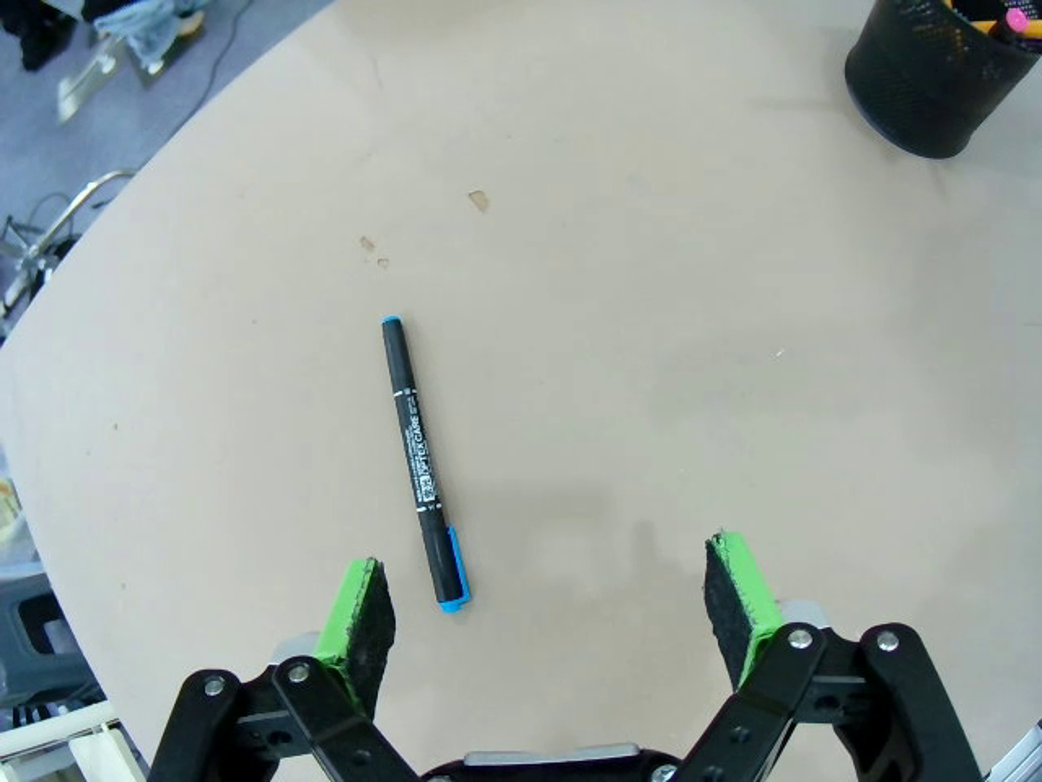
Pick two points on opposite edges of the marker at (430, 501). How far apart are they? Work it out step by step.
True span ≈ 13.2 cm
Opposite edges: (387, 317), (456, 610)
Span in pixels = √((456 - 387)² + (610 - 317)²) = 301 px
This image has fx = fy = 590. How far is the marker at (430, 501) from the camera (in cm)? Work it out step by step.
Depth = focal length × true span / span in pixels = 590 × 13.2 / 301 = 25.9 cm
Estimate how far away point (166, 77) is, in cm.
146.5
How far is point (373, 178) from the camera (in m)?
0.28
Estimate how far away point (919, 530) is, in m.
0.22
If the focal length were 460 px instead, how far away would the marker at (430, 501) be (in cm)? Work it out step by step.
Depth = focal length × true span / span in pixels = 460 × 13.2 / 301 = 20.2 cm
